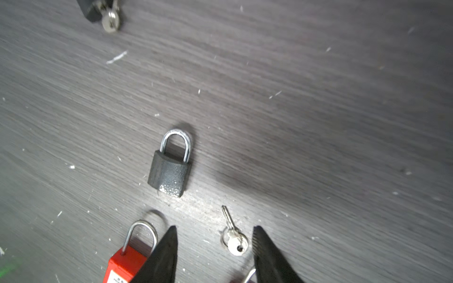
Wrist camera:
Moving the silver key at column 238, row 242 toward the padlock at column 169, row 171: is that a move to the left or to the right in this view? left
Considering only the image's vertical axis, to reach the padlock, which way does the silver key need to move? up
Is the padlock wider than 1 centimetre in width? yes
